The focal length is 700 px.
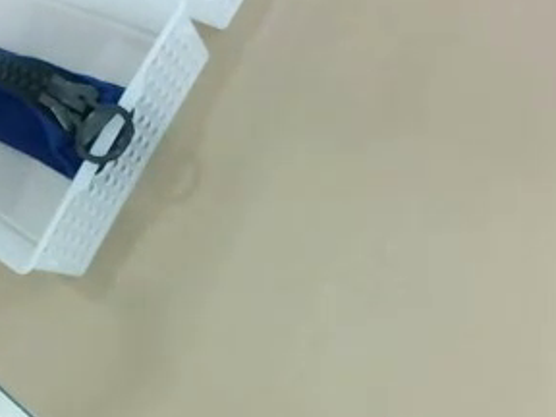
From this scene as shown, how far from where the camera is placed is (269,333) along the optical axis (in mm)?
447

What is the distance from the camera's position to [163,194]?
498mm

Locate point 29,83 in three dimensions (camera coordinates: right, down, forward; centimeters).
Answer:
(-16.6, -8.6, 45.0)

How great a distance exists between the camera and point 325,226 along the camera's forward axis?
17.97 inches

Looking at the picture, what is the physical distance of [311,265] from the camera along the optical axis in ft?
1.483

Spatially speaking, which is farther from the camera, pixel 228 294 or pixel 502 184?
pixel 228 294

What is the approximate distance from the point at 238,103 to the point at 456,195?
0.552 feet

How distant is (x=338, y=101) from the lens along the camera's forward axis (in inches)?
18.84

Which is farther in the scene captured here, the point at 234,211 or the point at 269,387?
the point at 234,211

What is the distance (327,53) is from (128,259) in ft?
0.669

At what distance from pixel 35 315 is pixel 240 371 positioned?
0.169 metres

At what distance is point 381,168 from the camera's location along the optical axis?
0.456 m

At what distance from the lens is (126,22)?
54.6 cm

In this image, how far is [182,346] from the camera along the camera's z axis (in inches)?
18.14

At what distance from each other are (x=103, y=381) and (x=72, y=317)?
55mm

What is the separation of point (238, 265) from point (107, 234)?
4.19 inches

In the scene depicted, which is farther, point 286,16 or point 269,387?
point 286,16

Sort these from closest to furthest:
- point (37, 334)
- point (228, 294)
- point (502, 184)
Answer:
point (502, 184), point (228, 294), point (37, 334)

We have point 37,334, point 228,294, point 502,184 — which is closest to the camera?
point 502,184

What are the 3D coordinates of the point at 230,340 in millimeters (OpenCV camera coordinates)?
(-30, 86, 453)

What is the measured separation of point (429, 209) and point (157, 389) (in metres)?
0.215

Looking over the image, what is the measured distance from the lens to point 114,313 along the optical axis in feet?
1.583

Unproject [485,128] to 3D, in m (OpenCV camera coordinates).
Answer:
(0.136, -0.052, 0.443)
